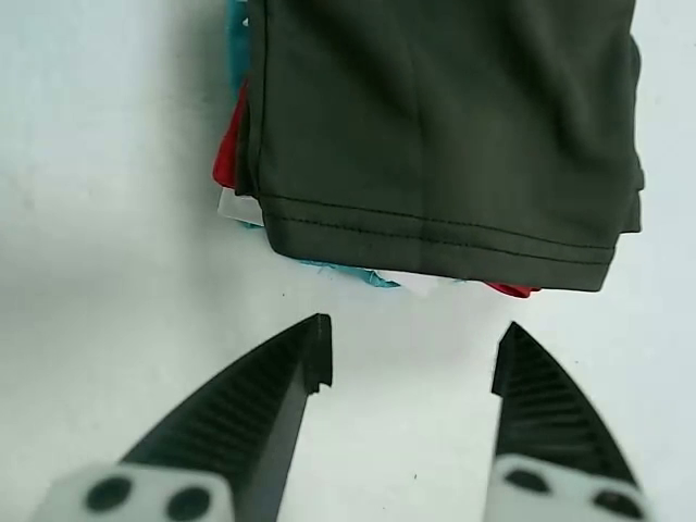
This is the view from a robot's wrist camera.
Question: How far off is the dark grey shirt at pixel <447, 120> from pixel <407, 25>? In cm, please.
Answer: Around 3.4 cm

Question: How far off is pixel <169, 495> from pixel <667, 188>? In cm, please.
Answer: Around 29.3 cm

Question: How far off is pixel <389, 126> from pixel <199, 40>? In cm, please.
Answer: Around 12.7 cm

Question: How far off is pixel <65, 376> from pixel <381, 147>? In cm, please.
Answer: Around 16.8 cm

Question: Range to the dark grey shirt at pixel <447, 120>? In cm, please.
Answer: Around 15.0 cm

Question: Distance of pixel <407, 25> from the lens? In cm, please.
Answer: Around 15.6 cm

